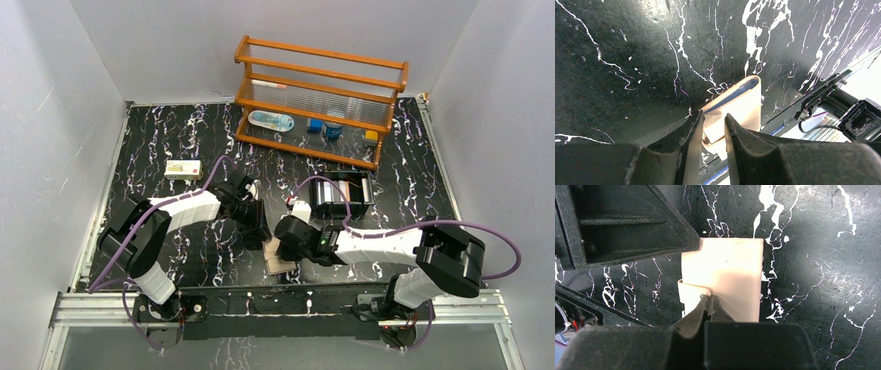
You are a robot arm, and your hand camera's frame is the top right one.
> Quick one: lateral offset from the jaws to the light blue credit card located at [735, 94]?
Right: 22 millimetres
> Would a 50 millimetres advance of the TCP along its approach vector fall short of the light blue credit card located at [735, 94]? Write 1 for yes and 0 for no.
0
